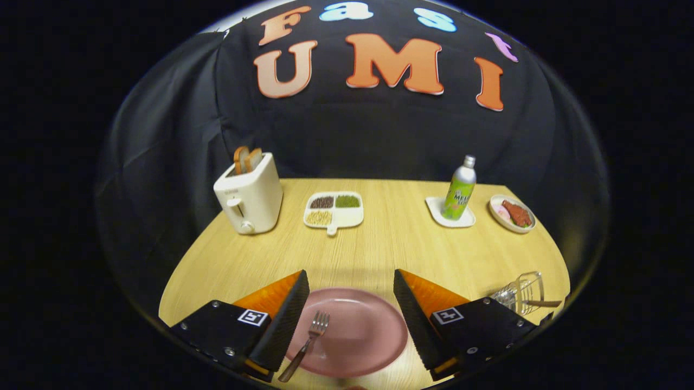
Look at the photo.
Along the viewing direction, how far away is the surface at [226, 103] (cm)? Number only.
55.7
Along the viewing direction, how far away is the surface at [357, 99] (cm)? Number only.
54.2
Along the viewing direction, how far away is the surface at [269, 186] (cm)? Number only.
41.2
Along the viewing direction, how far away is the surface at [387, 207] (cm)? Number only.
50.7
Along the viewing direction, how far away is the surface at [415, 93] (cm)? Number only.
48.7
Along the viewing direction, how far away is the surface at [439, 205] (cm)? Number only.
49.0
